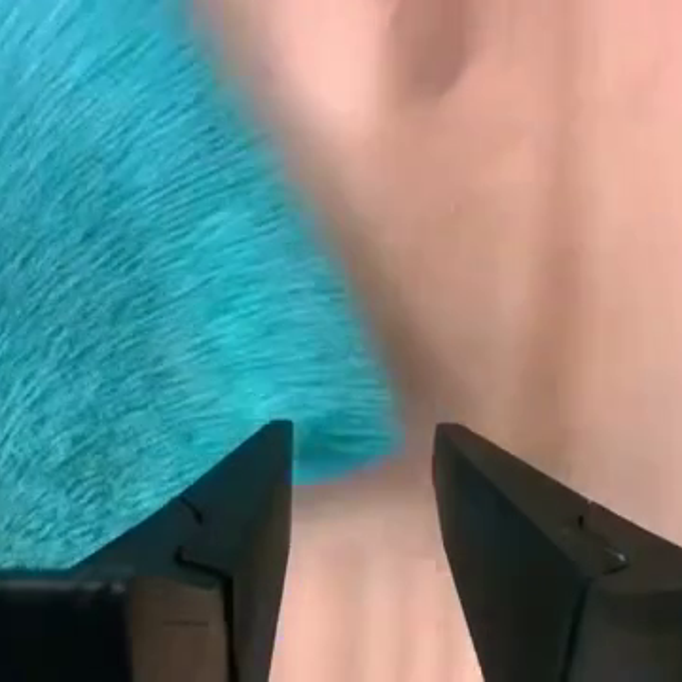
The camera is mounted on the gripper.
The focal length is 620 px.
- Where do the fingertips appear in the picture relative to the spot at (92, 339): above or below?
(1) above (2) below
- (2)
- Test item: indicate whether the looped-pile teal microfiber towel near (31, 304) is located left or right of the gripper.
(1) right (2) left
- (2)
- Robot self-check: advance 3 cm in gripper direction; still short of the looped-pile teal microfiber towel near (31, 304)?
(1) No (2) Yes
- (1)
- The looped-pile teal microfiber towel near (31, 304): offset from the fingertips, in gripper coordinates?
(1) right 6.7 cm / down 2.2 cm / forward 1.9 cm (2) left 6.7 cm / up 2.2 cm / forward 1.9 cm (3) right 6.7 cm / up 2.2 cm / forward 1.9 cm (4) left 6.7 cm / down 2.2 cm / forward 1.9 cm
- (2)
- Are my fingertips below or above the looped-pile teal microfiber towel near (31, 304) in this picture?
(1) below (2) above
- (1)
